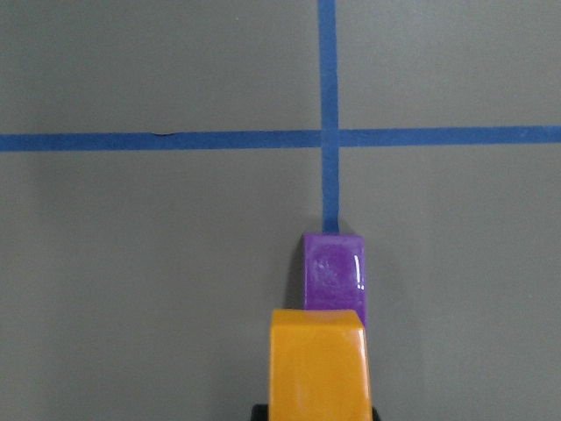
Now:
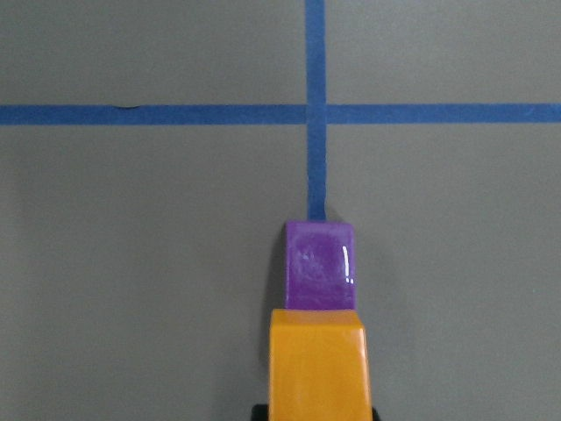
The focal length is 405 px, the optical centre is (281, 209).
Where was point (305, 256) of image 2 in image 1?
[321, 265]
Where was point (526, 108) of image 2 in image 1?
[520, 130]
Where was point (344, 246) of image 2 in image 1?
[355, 256]
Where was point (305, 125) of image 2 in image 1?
[320, 148]
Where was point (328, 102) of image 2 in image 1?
[340, 127]
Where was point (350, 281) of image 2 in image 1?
[361, 287]
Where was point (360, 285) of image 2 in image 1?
[370, 291]
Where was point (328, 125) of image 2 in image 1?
[340, 148]
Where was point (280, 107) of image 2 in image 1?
[297, 132]
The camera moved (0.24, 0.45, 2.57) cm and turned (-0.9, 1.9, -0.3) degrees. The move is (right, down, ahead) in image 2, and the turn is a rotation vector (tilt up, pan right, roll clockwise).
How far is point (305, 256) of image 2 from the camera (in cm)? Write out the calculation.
Match in image 1: (321, 265)
Lens distortion: small
Corrected for the turn = (321, 265) rotated by (0.9, -1.9, 0.3) degrees = (307, 259)
Disparity in y = 259 - 256 = 3 px, too small to triangulate
Estimated depth ≈ 19.3 cm
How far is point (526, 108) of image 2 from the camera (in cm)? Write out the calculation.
Match in image 1: (520, 130)
Lens distortion: small
Corrected for the turn = (520, 130) rotated by (0.9, -1.9, 0.3) degrees = (503, 126)
Disparity in x = 503 - 526 = -23 px
Pixels from centre = 503 - 281 = 222 px
Depth = (focal length · move right - pixels from centre · move ahead) / disparity = (405 · 0.24 - 222 · 2.57) / (-23) = (97.2 - 570.54) / (-23) = -473.34 / (-23) = 20.6 cm
